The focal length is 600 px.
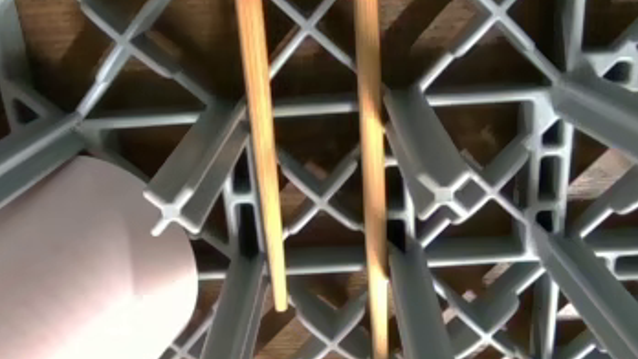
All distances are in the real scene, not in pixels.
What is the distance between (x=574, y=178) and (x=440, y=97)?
0.060m

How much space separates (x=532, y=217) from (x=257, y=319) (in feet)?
0.313

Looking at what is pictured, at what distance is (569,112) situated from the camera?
0.172 meters

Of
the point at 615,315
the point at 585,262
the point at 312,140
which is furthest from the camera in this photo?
the point at 312,140

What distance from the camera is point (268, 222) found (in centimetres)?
19.1

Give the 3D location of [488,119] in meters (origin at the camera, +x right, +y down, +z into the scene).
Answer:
(0.057, -0.020, 0.202)

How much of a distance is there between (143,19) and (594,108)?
0.412ft

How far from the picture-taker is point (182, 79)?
0.182 metres

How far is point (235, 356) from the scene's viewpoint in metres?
0.149

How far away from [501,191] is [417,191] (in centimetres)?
9.6

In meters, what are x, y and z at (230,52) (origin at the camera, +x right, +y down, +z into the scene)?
(-0.029, -0.041, 0.196)

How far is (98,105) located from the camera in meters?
0.196

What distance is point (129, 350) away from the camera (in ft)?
0.515

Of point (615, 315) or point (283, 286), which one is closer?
point (615, 315)

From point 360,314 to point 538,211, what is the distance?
69 mm

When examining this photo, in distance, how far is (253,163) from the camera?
7.45 inches

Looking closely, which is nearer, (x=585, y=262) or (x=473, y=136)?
(x=585, y=262)

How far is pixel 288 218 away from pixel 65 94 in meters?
0.087

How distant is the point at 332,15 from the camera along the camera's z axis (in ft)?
0.599

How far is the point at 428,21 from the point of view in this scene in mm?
193

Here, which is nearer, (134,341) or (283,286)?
(134,341)

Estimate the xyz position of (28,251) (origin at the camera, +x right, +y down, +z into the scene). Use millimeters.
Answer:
(-69, 17, 139)

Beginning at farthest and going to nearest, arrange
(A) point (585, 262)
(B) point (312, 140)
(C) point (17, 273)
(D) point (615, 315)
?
(B) point (312, 140), (A) point (585, 262), (D) point (615, 315), (C) point (17, 273)
